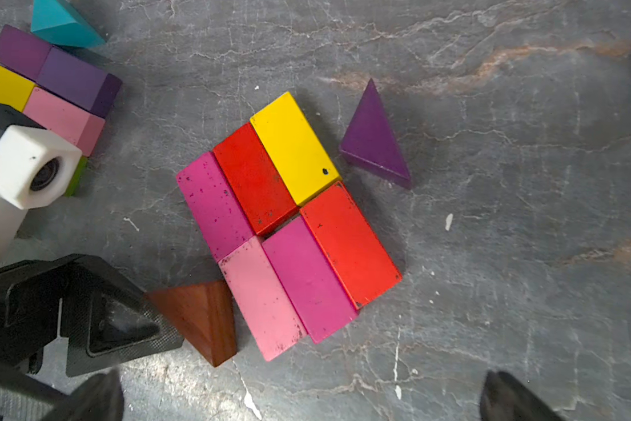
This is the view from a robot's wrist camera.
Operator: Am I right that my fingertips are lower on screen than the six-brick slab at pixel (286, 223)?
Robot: Yes.
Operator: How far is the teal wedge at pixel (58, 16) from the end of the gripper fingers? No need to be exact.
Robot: 12 inches.
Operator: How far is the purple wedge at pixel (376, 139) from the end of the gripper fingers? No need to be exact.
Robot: 5 inches.
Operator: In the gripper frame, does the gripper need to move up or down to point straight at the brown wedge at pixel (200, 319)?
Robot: Go down.
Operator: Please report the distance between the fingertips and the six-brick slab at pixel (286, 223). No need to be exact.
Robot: 6 inches.
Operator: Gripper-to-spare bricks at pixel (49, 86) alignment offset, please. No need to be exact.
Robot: Left 8 inches, up 1 inch.
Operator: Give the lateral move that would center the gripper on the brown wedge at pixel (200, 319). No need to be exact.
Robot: Left 2 inches.
